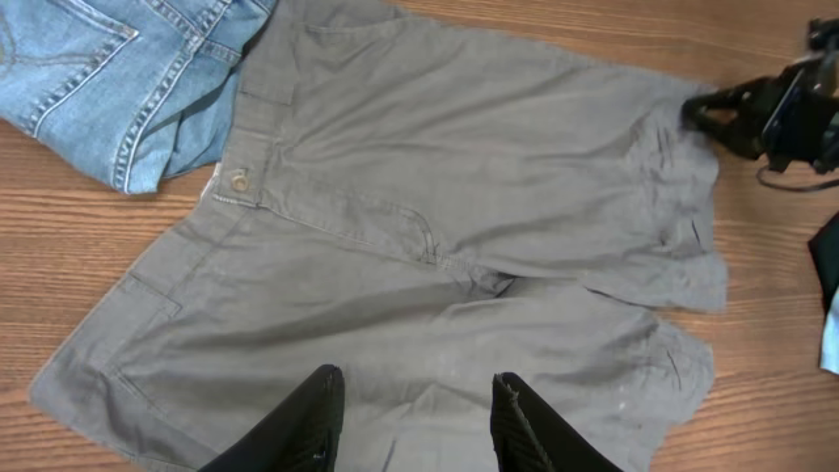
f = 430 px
Would the tool's pointing direction hit within 0.05 metres of the grey cloth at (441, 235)?
(A) Yes
(B) No
B
How far must the end effector move forward until its tips are level with the grey cloth?
(A) 0.109 metres
(B) 0.302 metres
(C) 0.503 metres
(D) 0.181 metres
B
